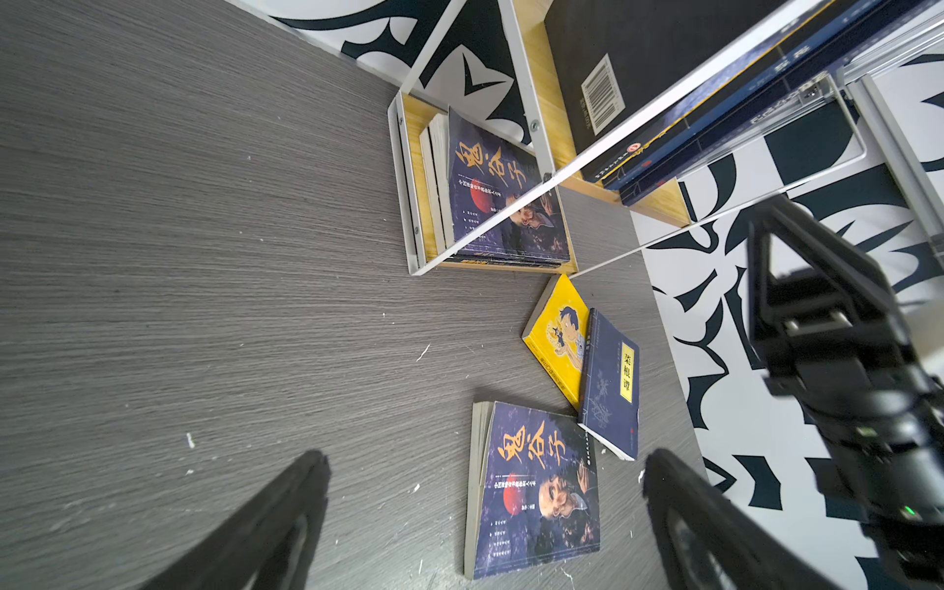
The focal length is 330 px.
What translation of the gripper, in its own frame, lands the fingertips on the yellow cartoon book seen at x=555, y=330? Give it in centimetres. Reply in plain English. The hand-frame displacement from the fingertips to the yellow cartoon book seen at x=555, y=330 is 11.1 cm to the right, 19.2 cm down and 34.5 cm forward.
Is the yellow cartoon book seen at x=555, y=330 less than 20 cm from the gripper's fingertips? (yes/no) No
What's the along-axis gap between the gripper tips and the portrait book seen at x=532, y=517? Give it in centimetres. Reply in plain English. Looking down the gripper's axis, the fingertips are behind the portrait book seen at x=532, y=517 by 15.8 cm.
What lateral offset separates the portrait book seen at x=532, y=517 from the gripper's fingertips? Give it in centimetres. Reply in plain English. For the fingers to line up with the portrait book seen at x=532, y=517, the hand should shift 5.7 cm to the right.
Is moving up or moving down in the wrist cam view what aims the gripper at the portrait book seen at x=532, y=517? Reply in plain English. For pointing at the portrait book seen at x=532, y=517, the required shift in the wrist image is down.
